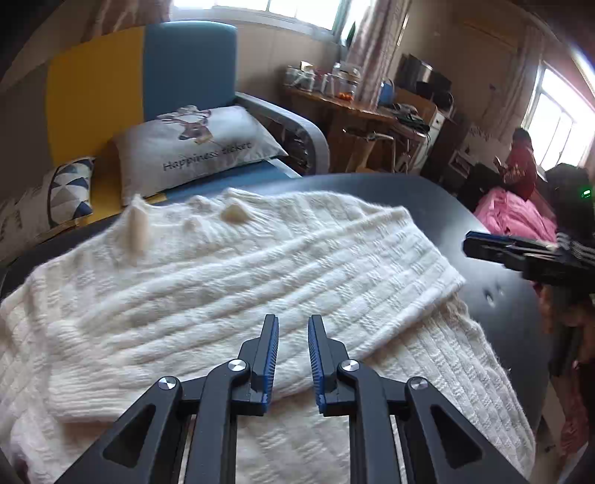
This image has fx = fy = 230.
From the lens, point (187, 156) is about 54.4 cm away.
Weighing point (204, 318) against point (435, 332) for camera distance, the nearer is point (204, 318).
From the lens, point (398, 170) is about 149.2 cm away.
The z-distance from the camera to point (469, 161) is 168.8 cm.
Point (177, 218) lies at roughly 20.4 cm from the camera.
The Euclidean distance from point (204, 318) to point (435, 332) measures 19.8 cm.
